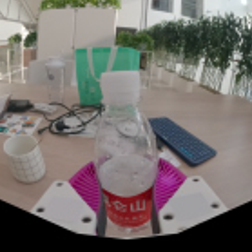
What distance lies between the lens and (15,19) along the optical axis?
11.205 feet

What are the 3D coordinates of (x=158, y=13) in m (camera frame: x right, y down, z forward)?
(1.269, -4.214, 4.833)

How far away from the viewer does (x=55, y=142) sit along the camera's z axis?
0.42 metres

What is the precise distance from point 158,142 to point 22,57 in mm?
3543

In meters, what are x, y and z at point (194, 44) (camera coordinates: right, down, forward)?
(1.527, -1.718, 2.887)

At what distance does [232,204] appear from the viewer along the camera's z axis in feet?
0.82

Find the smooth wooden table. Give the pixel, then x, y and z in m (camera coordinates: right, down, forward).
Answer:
(232,120), at (0.533, -0.001, 0.664)

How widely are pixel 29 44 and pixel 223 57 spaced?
378.6 centimetres

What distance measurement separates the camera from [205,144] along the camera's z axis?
1.535 feet

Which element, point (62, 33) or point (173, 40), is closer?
point (62, 33)

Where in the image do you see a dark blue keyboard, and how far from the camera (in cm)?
[182,140], 47.9 cm

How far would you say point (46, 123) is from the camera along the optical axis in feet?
1.64

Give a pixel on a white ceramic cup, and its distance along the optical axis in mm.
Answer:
[24, 158], 248 mm

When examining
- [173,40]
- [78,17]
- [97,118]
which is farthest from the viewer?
[173,40]

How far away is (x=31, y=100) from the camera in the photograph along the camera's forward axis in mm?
671

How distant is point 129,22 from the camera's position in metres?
5.30

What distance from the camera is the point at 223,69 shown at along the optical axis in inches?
89.89

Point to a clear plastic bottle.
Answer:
[126, 166]

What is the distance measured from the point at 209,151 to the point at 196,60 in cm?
323.8

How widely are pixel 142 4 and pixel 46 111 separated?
21.468 ft

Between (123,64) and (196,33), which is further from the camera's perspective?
(196,33)
